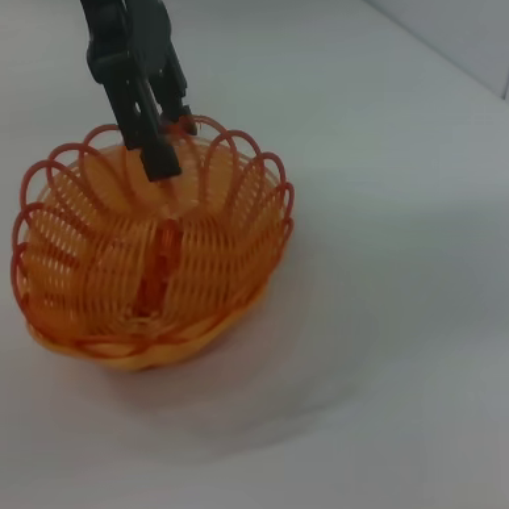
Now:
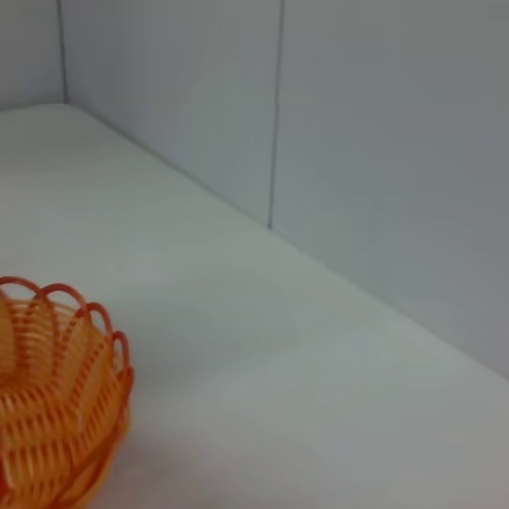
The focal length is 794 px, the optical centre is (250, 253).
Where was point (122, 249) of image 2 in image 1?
[343, 105]
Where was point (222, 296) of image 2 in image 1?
[447, 165]
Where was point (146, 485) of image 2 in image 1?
[364, 340]
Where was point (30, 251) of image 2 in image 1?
[251, 98]
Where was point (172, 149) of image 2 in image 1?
[401, 5]
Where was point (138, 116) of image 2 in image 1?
out of view
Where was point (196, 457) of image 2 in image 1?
[415, 321]
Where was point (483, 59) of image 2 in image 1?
out of view
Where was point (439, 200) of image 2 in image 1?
out of view
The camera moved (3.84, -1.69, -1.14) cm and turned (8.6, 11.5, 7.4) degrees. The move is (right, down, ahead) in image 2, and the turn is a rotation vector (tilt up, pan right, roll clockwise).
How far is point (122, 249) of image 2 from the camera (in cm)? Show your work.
Match in image 1: (343, 105)
Lens distortion: small
Without the rotation = (343, 105) rotated by (-8.6, -11.5, -7.4) degrees = (171, 226)
Shift in x = 171 - 122 = 49 px
Pixels from centre = 171 - 250 = -79 px
Depth = (focal length · move right - pixels from centre · move ahead) / shift = (794 · 3.84 - (-79) · (-1.14)) / 49 = (3048.96 - 90.06) / 49 = 2958.9 / 49 = 60.4 cm
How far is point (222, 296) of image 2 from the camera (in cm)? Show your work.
Match in image 1: (447, 165)
Lens distortion: small
Without the rotation = (447, 165) rotated by (-8.6, -11.5, -7.4) degrees = (278, 272)
Shift in x = 278 - 222 = 56 px
Pixels from centre = 278 - 250 = 28 px
Depth = (focal length · move right - pixels from centre · move ahead) / shift = (794 · 3.84 - 28 · (-1.14)) / 56 = (3048.96 - (-31.92)) / 56 = 3080.88 / 56 = 55.0 cm
